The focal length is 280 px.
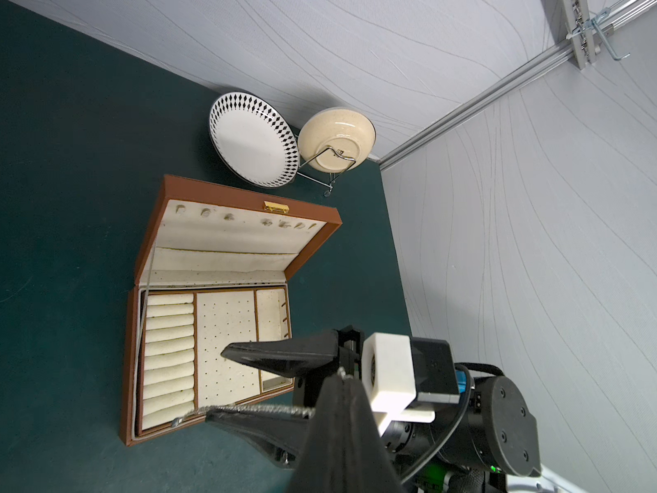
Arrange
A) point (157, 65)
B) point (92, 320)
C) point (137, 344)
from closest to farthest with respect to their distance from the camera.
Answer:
point (137, 344)
point (92, 320)
point (157, 65)

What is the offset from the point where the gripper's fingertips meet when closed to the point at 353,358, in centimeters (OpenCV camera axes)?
(1.4, 3.4, 12.0)

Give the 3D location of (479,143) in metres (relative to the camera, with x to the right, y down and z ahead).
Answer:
(0.422, -0.267, 0.737)

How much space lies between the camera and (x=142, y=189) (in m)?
0.457

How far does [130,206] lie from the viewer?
0.441m

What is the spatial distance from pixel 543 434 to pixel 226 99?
95.7 centimetres

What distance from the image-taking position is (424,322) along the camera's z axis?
834mm

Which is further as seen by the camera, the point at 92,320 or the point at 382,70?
the point at 382,70

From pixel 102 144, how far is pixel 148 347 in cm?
29.8

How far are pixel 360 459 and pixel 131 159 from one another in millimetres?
538

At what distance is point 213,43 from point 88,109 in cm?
22.9

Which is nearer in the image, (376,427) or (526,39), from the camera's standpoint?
(376,427)

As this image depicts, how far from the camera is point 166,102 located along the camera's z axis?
51.8 cm

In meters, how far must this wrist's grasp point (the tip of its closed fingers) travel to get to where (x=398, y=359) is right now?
0.068

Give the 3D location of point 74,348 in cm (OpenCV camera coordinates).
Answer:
(-31.3, 11.8, 36.5)

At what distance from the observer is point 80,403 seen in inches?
14.01

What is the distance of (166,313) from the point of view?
383mm

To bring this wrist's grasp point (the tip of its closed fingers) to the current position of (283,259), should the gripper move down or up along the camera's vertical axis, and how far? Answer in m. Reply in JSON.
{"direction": "up", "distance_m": 0.028}

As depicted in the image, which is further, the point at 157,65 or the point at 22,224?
the point at 157,65

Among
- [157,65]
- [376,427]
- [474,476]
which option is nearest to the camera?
[376,427]

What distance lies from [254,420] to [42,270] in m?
0.365

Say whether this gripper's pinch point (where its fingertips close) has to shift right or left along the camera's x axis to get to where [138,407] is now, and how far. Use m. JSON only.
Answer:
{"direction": "left", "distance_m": 0.224}

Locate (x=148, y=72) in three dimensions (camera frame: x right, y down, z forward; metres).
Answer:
(-0.323, -0.295, 0.510)

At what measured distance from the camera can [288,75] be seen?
0.601 m

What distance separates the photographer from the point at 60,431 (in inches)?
13.39

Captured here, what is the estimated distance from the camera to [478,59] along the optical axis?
60.9cm

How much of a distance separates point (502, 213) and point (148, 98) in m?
0.804
